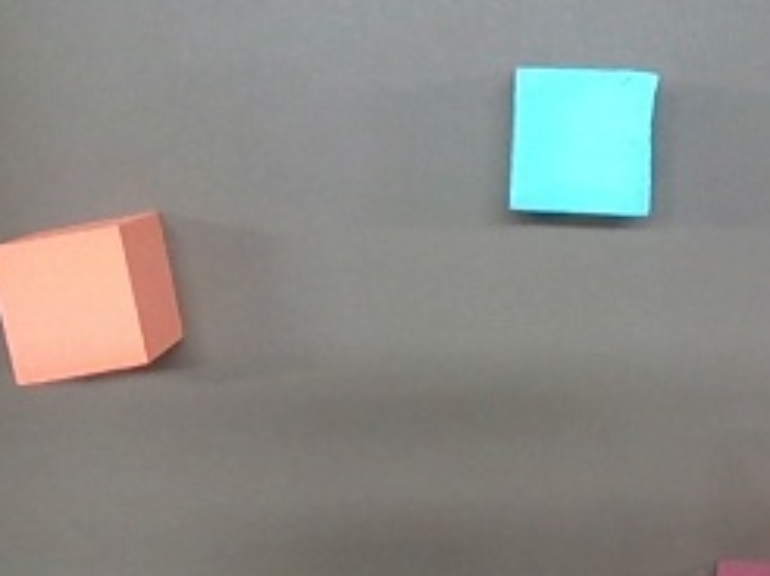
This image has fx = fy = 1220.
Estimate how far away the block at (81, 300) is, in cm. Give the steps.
Actual size ≈ 7.7 cm
Endpoints: (2, 316), (174, 283)
Apparent size = √((174 − 2)² + (316 − 283)²) = 175 px
Distance = focal length × actual size / apparent size = 1220 × 7.7 / 175 = 53.7 cm
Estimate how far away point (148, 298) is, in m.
0.535
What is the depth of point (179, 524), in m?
0.597
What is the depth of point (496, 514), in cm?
59.5
